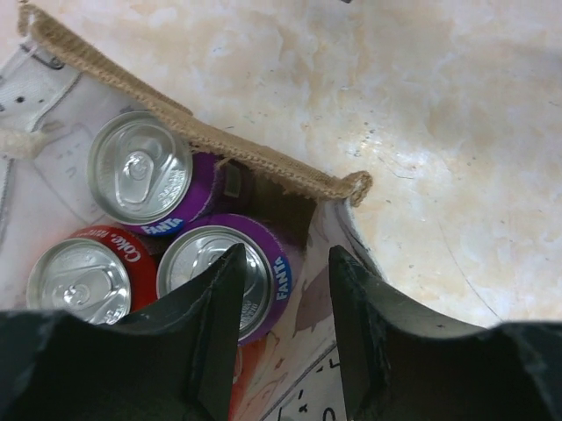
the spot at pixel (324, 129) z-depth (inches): 10
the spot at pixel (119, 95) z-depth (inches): 6
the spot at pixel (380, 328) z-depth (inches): 3
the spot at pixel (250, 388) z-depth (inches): 8
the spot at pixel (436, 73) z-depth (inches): 10
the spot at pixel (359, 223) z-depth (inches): 10
